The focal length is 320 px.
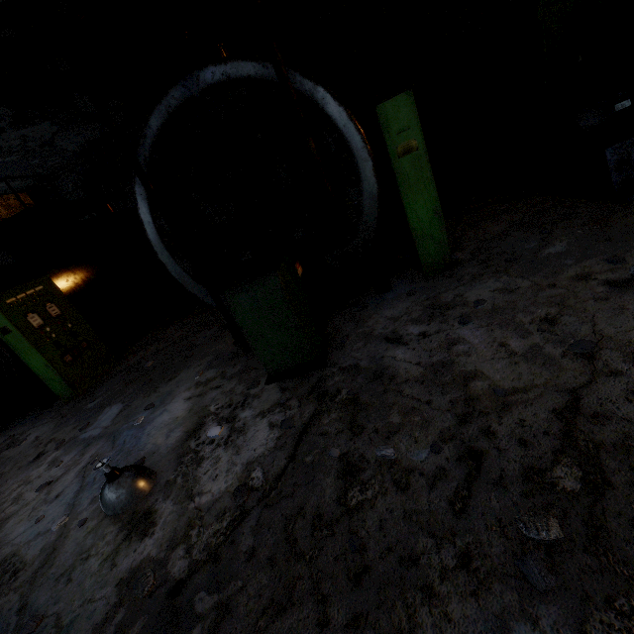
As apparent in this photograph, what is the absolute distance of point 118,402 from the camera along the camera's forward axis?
5656mm

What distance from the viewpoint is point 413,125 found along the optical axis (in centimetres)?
404

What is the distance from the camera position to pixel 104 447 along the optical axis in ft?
14.7

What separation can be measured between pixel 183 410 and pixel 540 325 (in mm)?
4428

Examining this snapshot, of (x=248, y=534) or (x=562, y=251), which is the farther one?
(x=562, y=251)

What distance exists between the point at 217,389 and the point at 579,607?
410 cm

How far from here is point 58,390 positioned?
22.0ft

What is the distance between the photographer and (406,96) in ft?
12.8

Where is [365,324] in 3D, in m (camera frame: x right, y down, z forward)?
(0.68, 0.10, 4.46)

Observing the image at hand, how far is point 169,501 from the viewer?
120 inches

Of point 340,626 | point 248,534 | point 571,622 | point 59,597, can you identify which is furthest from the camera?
point 59,597

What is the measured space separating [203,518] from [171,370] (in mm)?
3724

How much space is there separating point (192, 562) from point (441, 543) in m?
1.83

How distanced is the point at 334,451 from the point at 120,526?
2.21m

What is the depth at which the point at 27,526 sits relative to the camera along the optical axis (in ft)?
11.9

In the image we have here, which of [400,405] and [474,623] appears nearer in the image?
[474,623]

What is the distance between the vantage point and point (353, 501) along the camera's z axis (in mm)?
2295

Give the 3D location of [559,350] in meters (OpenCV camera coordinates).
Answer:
(2.07, 0.28, 2.71)

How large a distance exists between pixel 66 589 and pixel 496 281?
5.34m

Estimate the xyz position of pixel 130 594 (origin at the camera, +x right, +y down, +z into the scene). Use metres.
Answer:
(-1.40, 2.08, 2.38)

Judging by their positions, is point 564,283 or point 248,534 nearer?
point 248,534

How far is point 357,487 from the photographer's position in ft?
7.80

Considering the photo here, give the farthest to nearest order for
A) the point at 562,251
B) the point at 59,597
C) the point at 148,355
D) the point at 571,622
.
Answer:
1. the point at 148,355
2. the point at 562,251
3. the point at 59,597
4. the point at 571,622
